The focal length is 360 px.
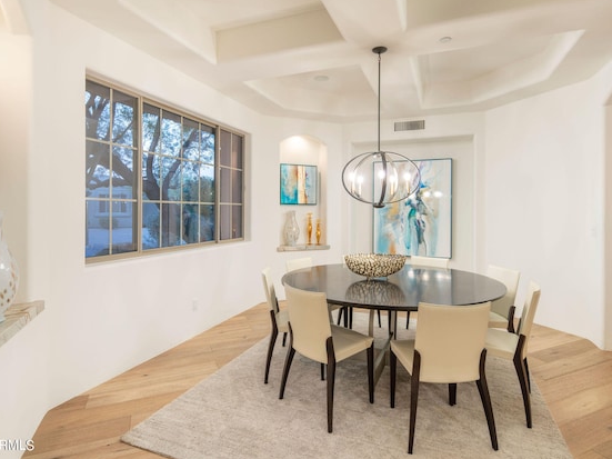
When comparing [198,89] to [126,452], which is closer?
[126,452]

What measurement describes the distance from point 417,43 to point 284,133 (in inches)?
100

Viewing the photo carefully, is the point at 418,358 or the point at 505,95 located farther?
the point at 505,95

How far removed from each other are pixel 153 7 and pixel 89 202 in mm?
1472

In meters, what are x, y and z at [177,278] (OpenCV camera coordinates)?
(-1.20, 0.46, 3.42)

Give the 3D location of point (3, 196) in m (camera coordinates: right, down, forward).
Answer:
(-1.65, -0.18, 2.01)

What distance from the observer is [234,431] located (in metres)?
2.07

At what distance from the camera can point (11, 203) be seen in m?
2.02

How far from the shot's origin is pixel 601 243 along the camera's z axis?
10.9 feet

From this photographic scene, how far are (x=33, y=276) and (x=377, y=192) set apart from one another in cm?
447

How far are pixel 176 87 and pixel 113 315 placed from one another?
205cm

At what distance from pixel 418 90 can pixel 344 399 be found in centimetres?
327

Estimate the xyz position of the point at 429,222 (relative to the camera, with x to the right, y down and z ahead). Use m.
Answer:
(1.78, -0.10, 5.22)

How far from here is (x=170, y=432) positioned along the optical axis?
206cm

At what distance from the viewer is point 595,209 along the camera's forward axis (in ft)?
11.2

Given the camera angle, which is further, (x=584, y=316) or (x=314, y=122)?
(x=314, y=122)

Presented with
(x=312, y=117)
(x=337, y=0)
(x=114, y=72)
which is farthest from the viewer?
(x=312, y=117)

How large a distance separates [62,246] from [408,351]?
2270mm

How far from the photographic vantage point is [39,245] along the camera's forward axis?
215 centimetres

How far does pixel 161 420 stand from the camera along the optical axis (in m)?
2.18

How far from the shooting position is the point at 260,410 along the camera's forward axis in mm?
2288

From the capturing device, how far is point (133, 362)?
2.94 m

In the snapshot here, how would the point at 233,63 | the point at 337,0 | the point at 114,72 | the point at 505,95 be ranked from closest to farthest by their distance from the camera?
the point at 337,0, the point at 114,72, the point at 233,63, the point at 505,95
